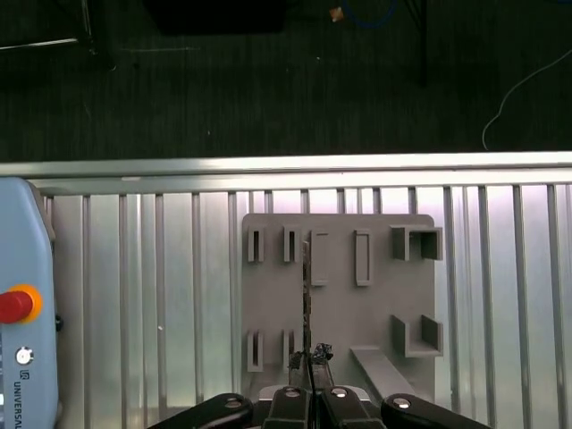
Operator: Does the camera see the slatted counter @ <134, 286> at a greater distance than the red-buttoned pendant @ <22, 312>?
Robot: yes
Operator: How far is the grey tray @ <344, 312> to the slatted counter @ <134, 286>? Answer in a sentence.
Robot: The Euclidean distance from the grey tray @ <344, 312> to the slatted counter @ <134, 286> measures 23 centimeters.
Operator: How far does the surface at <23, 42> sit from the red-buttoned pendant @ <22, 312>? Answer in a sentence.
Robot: The 3D distance between the red-buttoned pendant @ <22, 312> and the surface at <23, 42> comes to 114 centimeters.
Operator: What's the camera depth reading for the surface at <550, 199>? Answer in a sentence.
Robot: The surface at <550, 199> sits 40 centimeters from the camera.
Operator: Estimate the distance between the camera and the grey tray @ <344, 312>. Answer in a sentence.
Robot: The grey tray @ <344, 312> is at a depth of 38 centimeters.
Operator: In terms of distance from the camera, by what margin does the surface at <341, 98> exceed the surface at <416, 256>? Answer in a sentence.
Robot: Compared with the surface at <416, 256>, the surface at <341, 98> is farther from the lens by 84 centimeters.
